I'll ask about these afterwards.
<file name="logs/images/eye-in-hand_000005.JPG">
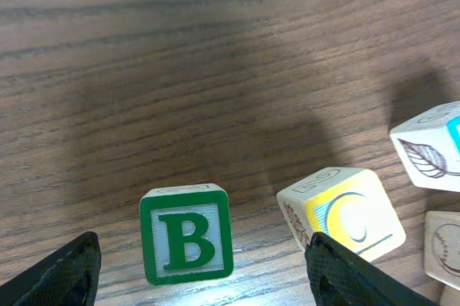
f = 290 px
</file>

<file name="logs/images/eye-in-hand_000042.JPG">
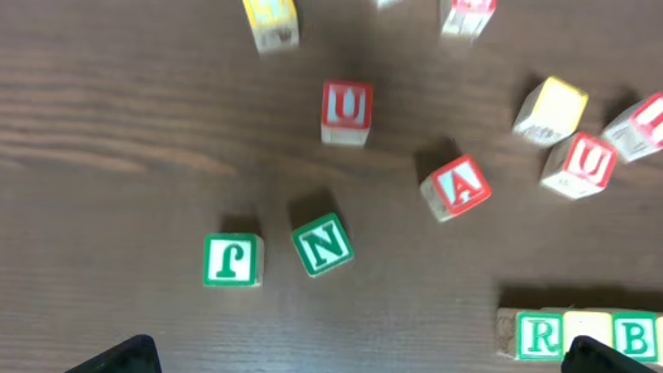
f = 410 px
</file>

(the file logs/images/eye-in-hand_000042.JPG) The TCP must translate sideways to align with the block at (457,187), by 2.4 inches right.
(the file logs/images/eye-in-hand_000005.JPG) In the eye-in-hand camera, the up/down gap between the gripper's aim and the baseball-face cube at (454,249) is 0.7 inches down.
